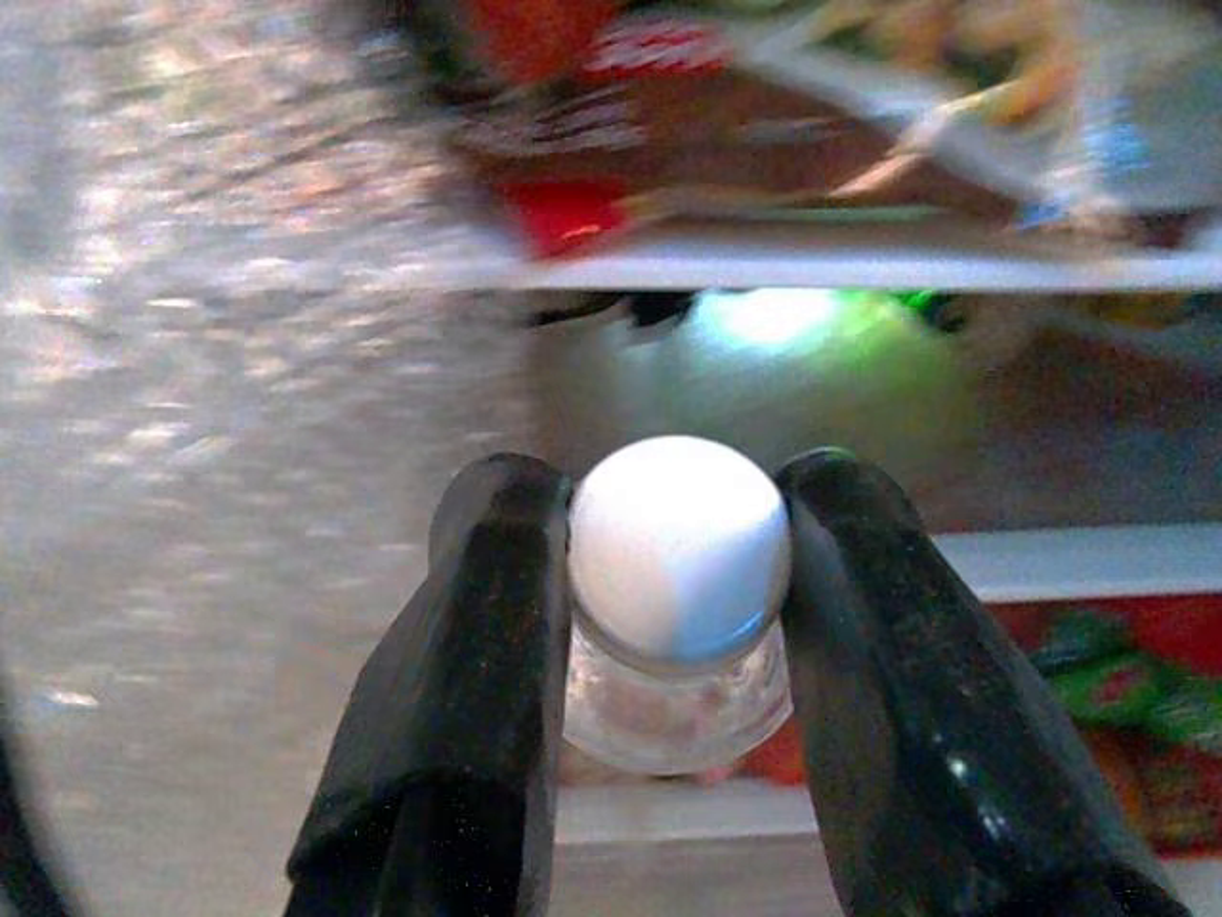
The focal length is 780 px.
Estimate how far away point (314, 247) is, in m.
0.162
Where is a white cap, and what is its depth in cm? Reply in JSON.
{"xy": [676, 520], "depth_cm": 8.5}
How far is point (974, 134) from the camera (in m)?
0.200
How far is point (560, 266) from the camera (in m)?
0.198
